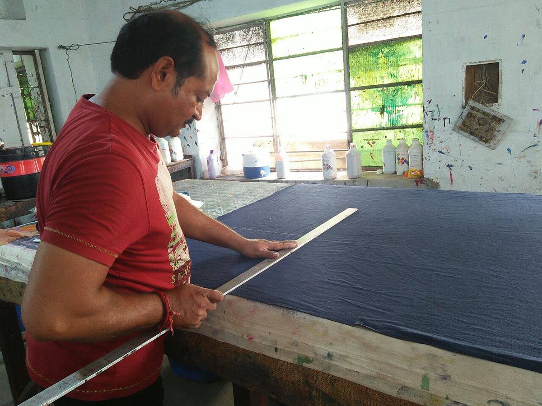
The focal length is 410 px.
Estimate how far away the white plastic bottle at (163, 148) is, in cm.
425.4
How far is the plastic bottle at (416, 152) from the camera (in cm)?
342.4
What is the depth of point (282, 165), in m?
4.05
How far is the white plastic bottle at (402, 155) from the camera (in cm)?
352.5
